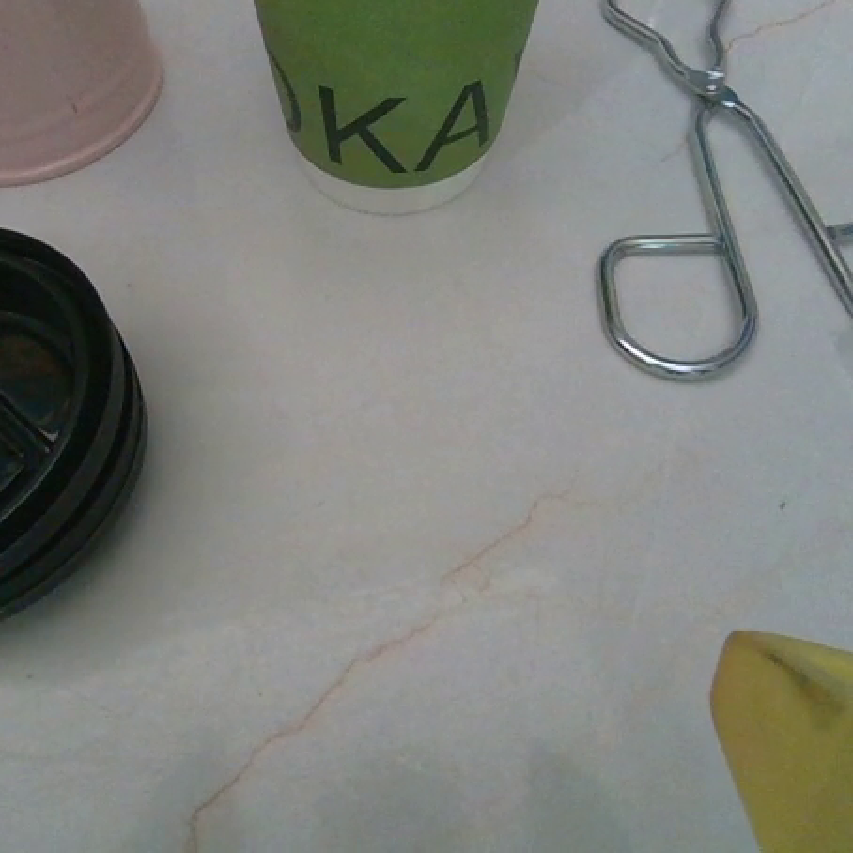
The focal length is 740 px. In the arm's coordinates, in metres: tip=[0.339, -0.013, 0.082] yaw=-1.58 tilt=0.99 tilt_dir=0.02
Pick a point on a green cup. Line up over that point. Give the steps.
Green cup: pixel (393, 46)
Spot straight below the gripper: (364, 729)
Offset right in the image ≈ 0.008 m
Offset up in the image ≈ 0.135 m
Image right, in the arm's axes = (cos(yaw), sin(yaw)) = (cos(-1.58), sin(-1.58)) = (-0.009, -1.000)
Image up, in the arm's axes = (-sin(yaw), cos(yaw)) = (1.000, -0.009)
Move = offset right × image right + offset up × image up = 0.008 × (-0.009, -1.000) + 0.135 × (1.000, -0.009) = (0.135, -0.009) m
Goal = tip + move = (0.339, -0.013) + (0.135, -0.009) = (0.474, -0.022) m
Length of the move = √(0.135² + (-0.009)²) = 0.135 m
Lined up before moving (within 0.02 m)? 0.135 ≥ 0.02, so no
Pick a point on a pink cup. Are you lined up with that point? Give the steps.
Pink cup: pixel (14, 64)
Spot straight below the gripper: (364, 729)
Offset right in the image ≈ -0.097 m
Offset up in the image ≈ 0.165 m
Image right, in the arm's axes = (cos(yaw), sin(yaw)) = (cos(-1.58), sin(-1.58)) = (-0.009, -1.000)
Image up, in the arm's axes = (-sin(yaw), cos(yaw)) = (1.000, -0.009)
Move = offset right × image right + offset up × image up = -0.097 × (-0.009, -1.000) + 0.165 × (1.000, -0.009) = (0.166, 0.096) m
Goal = tip + move = (0.339, -0.013) + (0.166, 0.096) = (0.505, 0.083) m
Length of the move = √(0.166² + 0.096²) = 0.192 m
Lined up (within 0.02 m)? 0.192 ≥ 0.02, so no
